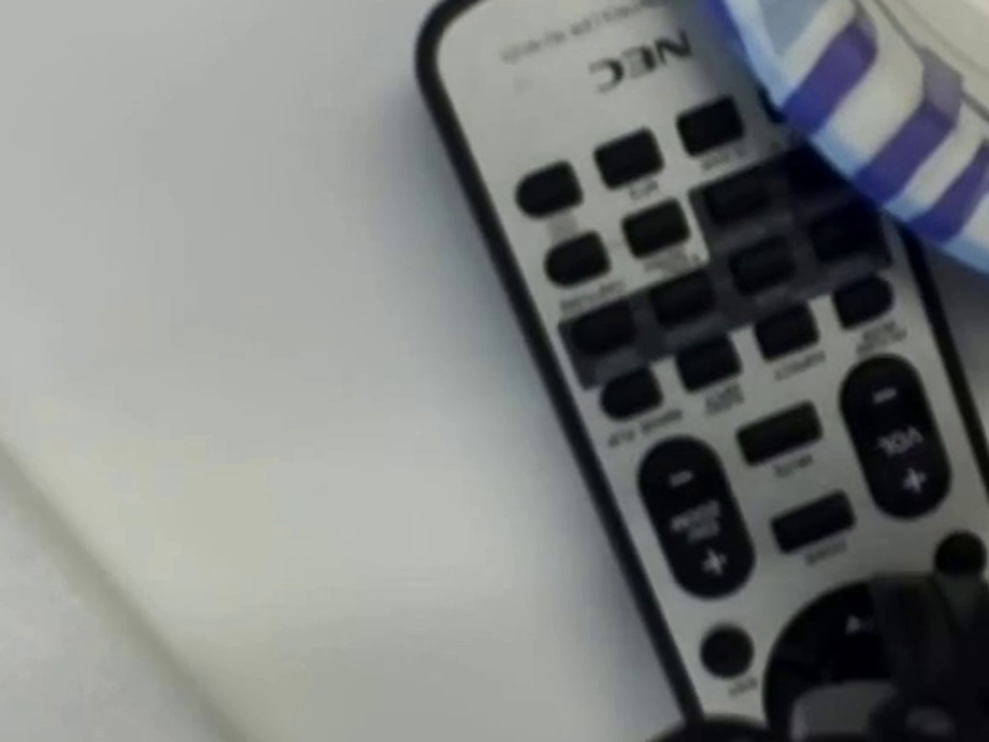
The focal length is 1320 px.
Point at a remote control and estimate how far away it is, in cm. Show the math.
Pixel: (717, 289)
Opposite edges: (558, 411), (920, 258)
Apparent size = √((920 - 558)² + (411 - 258)²) = 393 px
Physical size ≈ 5.1 cm
Distance from the camera = focal length · physical size / apparent size = 1320 · 5.1 / 393 = 17.1 cm
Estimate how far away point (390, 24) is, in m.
0.168
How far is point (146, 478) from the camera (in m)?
0.176
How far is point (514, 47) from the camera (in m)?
0.157
